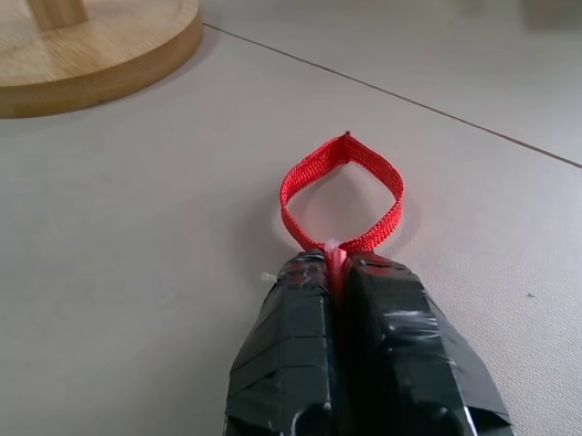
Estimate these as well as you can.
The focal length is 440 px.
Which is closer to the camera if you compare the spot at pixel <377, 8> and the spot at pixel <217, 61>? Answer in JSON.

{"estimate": "spot at pixel <217, 61>"}

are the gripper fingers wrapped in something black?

Yes, black wrapping.

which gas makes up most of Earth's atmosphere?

Nitrogen

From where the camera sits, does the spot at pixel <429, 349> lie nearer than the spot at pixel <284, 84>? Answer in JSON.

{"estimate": true}

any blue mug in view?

No, no blue mug.

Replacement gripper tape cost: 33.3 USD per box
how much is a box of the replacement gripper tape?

A box of the replacement gripper tape costs 33.3 USD.

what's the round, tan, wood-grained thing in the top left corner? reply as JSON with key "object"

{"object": "round wooden base with a post"}

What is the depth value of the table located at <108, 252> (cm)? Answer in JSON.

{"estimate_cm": 12.1}

